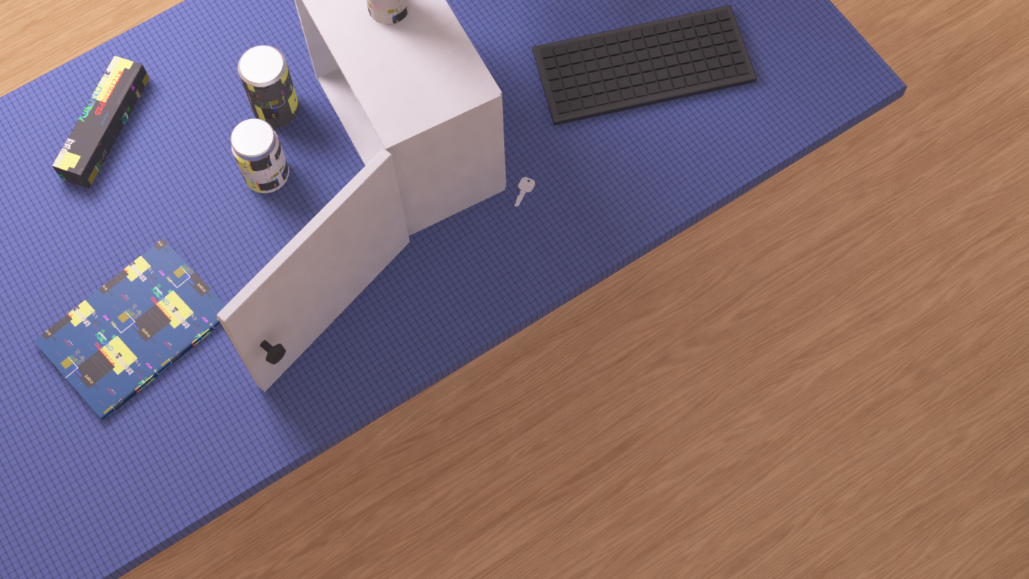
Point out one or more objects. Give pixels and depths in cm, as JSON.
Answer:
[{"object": "box", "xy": [101, 122], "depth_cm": 191.6}, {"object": "book", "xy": [132, 328], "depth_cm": 182.3}]

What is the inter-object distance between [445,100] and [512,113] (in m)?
0.29

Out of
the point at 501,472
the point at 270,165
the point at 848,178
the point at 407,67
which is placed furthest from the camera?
the point at 848,178

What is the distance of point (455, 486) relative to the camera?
2439mm

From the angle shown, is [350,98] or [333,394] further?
[350,98]

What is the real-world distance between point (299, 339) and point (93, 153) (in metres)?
0.42

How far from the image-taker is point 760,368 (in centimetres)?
251.7

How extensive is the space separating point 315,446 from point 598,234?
48.0 centimetres

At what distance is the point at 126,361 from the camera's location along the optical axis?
1.80 m

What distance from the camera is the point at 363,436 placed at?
2.48 m

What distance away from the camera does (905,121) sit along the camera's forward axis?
271.5cm

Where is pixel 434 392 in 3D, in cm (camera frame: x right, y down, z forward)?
(-14.8, 19.0, 250.8)

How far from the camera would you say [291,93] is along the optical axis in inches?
74.93

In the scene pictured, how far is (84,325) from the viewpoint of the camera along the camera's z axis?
5.991ft

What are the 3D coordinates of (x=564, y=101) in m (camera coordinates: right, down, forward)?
(0.071, -0.268, 1.946)

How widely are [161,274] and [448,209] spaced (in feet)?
1.31

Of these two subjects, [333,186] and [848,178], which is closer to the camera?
[333,186]

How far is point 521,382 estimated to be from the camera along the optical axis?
8.247 feet
